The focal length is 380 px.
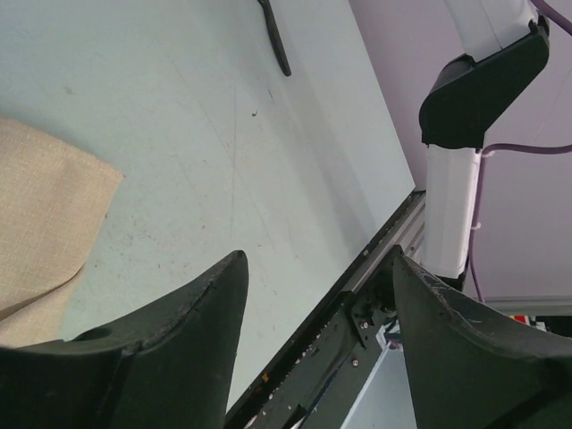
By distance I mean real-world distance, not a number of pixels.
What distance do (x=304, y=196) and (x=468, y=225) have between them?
21.1 cm

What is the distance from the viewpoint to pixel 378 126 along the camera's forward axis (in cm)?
70.2

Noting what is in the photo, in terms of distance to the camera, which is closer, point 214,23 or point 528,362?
point 528,362

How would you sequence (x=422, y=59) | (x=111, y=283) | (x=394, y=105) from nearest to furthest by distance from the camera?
(x=111, y=283) → (x=422, y=59) → (x=394, y=105)

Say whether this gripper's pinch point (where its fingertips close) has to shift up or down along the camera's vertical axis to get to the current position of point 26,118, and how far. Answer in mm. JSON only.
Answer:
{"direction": "up", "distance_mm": 89}

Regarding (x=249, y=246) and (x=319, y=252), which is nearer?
(x=249, y=246)

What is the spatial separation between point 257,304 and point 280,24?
0.381m

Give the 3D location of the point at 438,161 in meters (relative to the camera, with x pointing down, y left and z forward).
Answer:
(-0.056, -0.160, 0.389)

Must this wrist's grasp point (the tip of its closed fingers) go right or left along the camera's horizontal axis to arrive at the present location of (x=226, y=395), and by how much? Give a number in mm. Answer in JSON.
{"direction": "left", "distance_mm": 31}

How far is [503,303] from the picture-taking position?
828 mm

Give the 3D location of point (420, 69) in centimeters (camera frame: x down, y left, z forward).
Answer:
(-28.1, -26.0, 72.0)

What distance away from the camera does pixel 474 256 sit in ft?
2.729

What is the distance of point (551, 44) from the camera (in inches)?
22.87

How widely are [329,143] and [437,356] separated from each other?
0.515 metres

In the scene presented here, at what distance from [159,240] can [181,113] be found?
0.431ft

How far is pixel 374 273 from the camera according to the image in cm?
59.9

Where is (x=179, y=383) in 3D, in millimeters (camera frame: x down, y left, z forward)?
(35, 22, 81)

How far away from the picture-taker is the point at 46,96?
0.313m

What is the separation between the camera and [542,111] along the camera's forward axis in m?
0.631

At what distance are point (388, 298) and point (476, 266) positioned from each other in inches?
14.67

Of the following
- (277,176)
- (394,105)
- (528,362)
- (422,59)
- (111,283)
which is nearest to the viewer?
(528,362)

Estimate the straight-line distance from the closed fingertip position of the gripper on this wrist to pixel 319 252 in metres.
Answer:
0.377

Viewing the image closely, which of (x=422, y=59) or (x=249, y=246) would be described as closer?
(x=249, y=246)

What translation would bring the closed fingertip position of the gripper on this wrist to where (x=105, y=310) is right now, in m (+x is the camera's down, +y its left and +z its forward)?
(0.058, 0.155, 0.170)

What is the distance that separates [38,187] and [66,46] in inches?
5.24

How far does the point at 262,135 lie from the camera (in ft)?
1.572

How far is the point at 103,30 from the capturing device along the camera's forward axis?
0.354 meters
